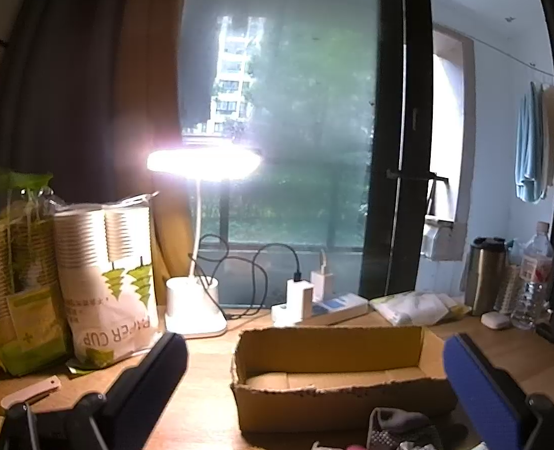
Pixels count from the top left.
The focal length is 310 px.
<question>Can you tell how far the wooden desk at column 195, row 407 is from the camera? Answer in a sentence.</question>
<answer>Its depth is about 298mm.</answer>
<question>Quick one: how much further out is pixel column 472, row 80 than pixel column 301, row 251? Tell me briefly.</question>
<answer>1223mm farther.</answer>
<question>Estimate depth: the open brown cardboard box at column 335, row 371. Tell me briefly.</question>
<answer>Approximately 377mm.</answer>
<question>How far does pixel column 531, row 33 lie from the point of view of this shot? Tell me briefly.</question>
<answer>Maybe 1592mm.</answer>
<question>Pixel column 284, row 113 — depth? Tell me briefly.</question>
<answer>657mm, roughly.</answer>
